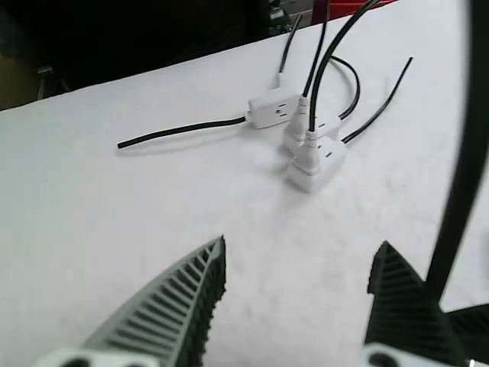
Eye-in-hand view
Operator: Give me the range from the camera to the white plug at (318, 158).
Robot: 10.5 in
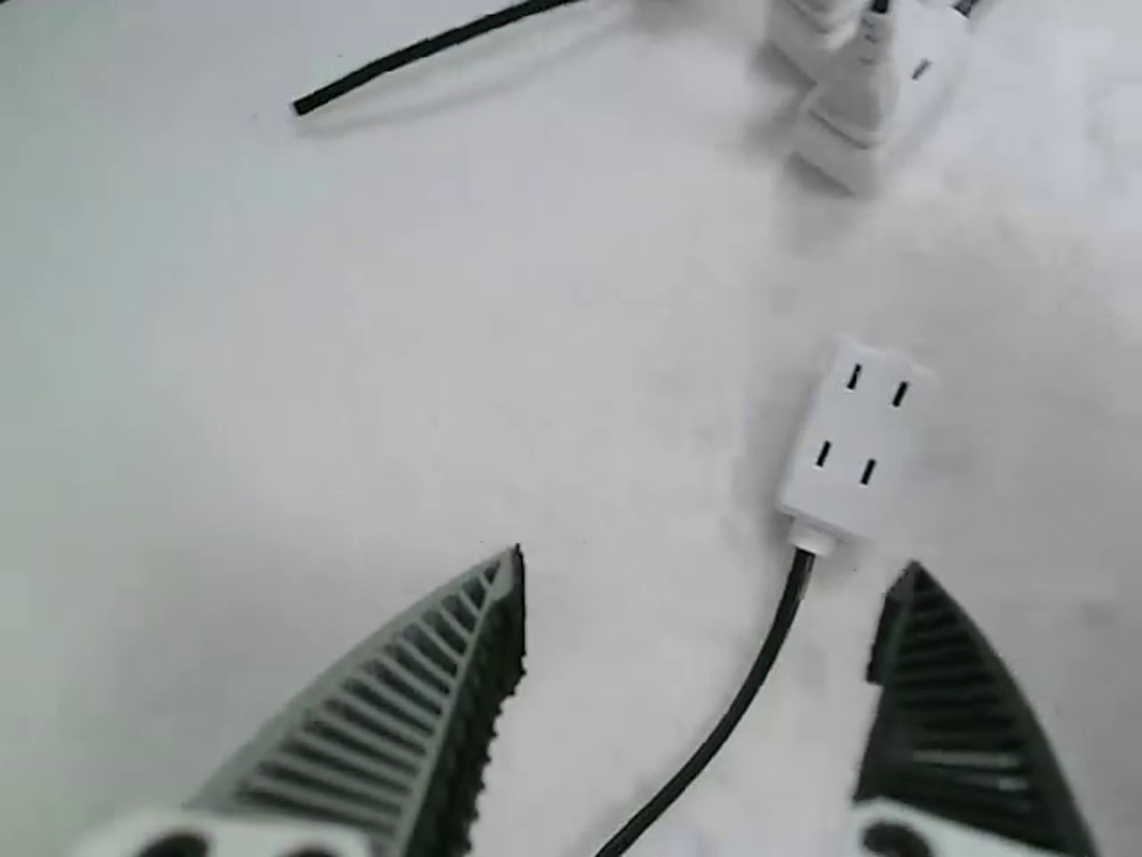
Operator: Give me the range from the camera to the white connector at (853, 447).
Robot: 8.2 in
